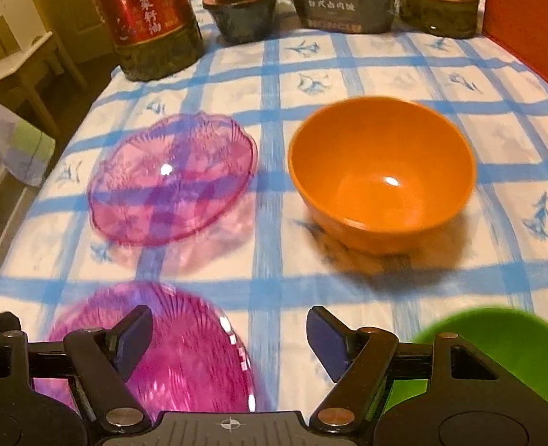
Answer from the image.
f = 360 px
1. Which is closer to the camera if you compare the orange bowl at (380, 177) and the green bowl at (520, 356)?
The green bowl is closest.
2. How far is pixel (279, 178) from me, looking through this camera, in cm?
Close to 37.1 cm.
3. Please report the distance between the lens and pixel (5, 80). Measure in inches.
Depth: 43.0 in.
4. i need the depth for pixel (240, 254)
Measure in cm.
32.4 cm, roughly.
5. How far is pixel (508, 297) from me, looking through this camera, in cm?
Estimated at 25.8 cm.
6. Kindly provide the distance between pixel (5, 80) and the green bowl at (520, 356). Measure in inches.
Around 66.5 in.
